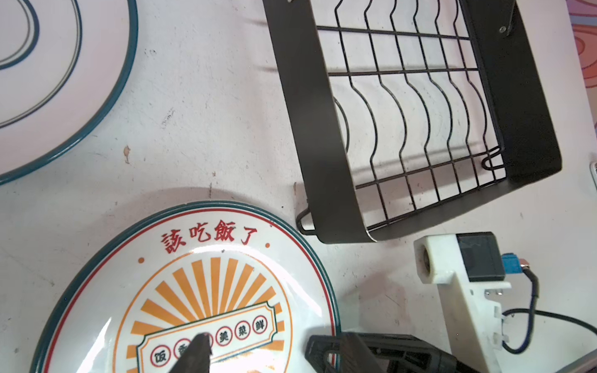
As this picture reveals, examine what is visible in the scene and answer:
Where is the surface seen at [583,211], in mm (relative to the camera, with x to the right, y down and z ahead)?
(457, 39, 488)

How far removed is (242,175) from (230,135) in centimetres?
3.0

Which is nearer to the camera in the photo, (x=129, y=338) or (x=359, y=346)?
(x=359, y=346)

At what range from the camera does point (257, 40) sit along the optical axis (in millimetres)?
230

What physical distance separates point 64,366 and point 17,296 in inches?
1.68

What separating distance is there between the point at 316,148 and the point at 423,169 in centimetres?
13.9

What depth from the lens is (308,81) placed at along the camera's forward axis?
6.93 inches

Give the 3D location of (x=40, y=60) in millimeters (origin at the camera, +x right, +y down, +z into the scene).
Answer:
(-152, -69, 153)

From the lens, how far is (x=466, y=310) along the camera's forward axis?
0.188 metres

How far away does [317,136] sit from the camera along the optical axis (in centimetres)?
17.8

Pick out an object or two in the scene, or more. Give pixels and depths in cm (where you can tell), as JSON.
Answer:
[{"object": "dark-ringed plate", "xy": [4, 154], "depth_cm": 13.8}, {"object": "black wire dish rack", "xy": [310, 90]}]

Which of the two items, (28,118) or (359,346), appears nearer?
(359,346)

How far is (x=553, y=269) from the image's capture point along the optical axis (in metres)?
0.408

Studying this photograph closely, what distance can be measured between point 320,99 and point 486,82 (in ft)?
0.921

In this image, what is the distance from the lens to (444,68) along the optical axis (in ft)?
1.052

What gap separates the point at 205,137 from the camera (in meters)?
0.196

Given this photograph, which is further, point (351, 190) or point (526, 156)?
point (526, 156)

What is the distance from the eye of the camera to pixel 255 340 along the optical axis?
18.6cm
